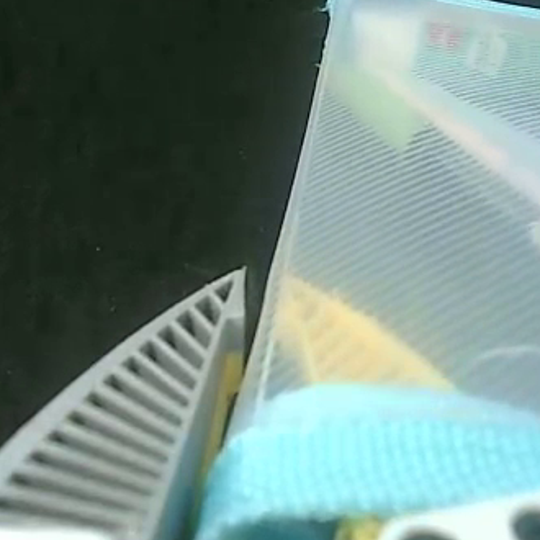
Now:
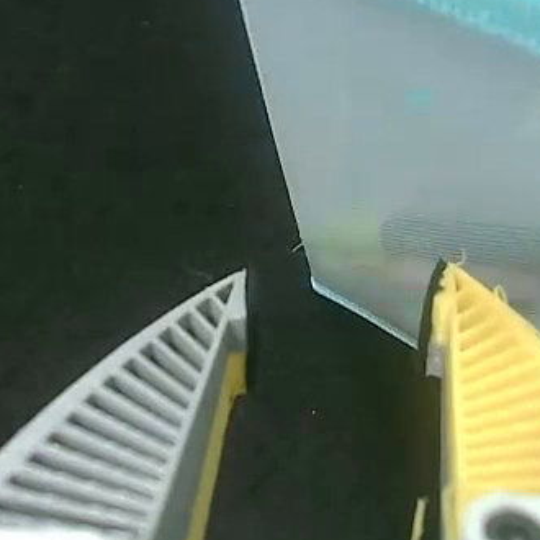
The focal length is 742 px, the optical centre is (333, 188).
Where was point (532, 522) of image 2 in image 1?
on the gripper
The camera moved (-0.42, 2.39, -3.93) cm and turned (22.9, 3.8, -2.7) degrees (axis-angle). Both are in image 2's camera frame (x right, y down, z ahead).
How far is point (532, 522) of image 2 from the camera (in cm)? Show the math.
Match in image 1: it moves with the camera, so can't triangulate
Depth by eye ≈ 7.3 cm
